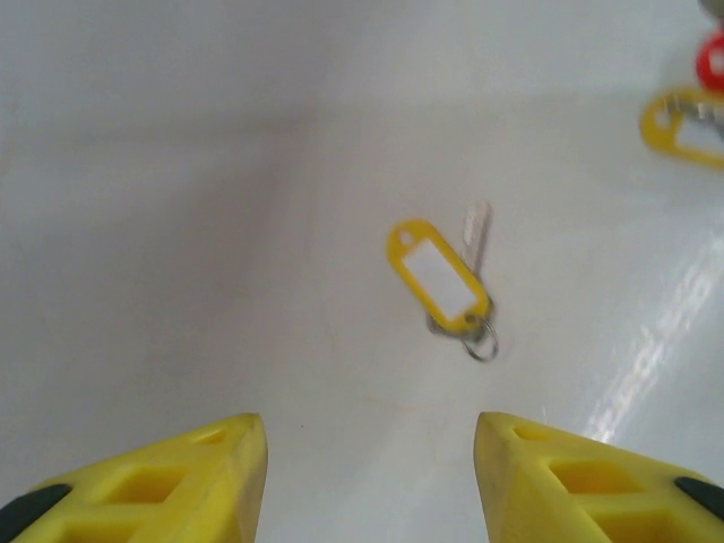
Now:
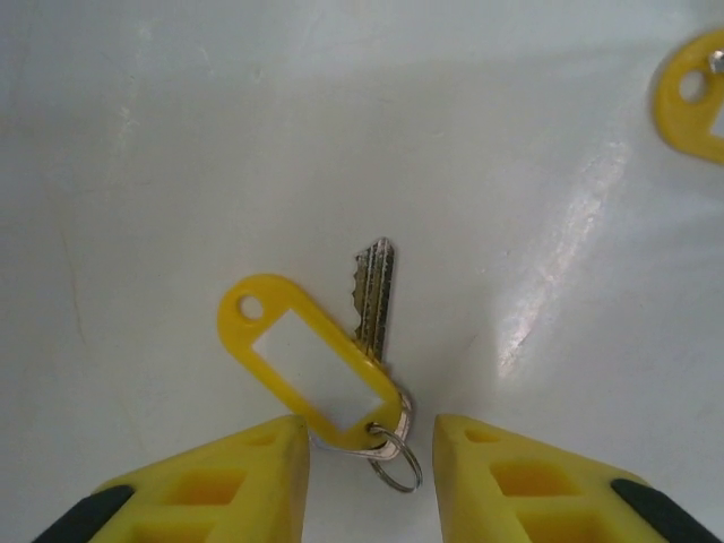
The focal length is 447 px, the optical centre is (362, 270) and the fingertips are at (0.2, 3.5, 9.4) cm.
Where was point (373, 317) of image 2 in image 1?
[475, 247]
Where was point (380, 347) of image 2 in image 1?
[478, 266]
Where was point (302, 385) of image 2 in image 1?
[428, 287]
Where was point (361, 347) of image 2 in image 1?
[466, 265]
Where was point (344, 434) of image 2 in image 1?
[450, 319]
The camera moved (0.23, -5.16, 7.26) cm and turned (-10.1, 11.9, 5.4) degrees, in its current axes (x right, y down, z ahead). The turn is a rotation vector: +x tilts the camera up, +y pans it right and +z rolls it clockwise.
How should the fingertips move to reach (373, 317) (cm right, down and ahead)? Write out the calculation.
Same point in image 1: (475, 247)
Lens distortion: small
With the camera's turn undone = (475, 247) rotated by (10.1, -11.9, -5.4) degrees = (375, 162)
Shift in y = 162 - 317 = -155 px
Pixels from centre = 162 - 270 = -108 px
Depth = (focal length × move down - pixels from centre × move ahead) / shift = (447 × (-5.16) - (-108) × 7.26) / (-155) = (-2306.52 - (-784.08)) / (-155) = -1522.44 / (-155) = 9.8 cm
Right of the camera = (x - centre x) × depth / focal length = (373 - 362) × 9.8 / 447 = 0.2 cm
Down from the camera = (y - centre y) × depth / focal length = (317 - 270) × 9.8 / 447 = 1.0 cm
Offset = (right, down, depth) - fingertips = (0.2, 1.0, 9.8) - (0.2, 3.5, 9.4) = (0.0, -2.5, 0.4) cm
Would closing now pinch that exact spot? no
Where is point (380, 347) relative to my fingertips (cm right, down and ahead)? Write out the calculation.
Same point in image 1: (478, 266)
Lens distortion: small
With the camera's turn undone = (478, 266) rotated by (10.1, -11.9, -5.4) degrees = (379, 181)
Shift in y = 181 - 347 = -166 px
Pixels from centre = 181 - 270 = -89 px
Depth = (focal length × move down - pixels from centre × move ahead) / shift = (447 × (-5.16) - (-89) × 7.26) / (-166) = (-2306.52 - (-646.14)) / (-166) = -1660.38 / (-166) = 10.0 cm
Right of the camera = (x - centre x) × depth / focal length = (380 - 362) × 10.0 / 447 = 0.4 cm
Down from the camera = (y - centre y) × depth / focal length = (347 - 270) × 10.0 / 447 = 1.7 cm
Offset = (right, down, depth) - fingertips = (0.4, 1.7, 10.0) - (0.2, 3.5, 9.4) = (0.2, -1.8, 0.6) cm
Would closing now pinch that exact spot? maybe
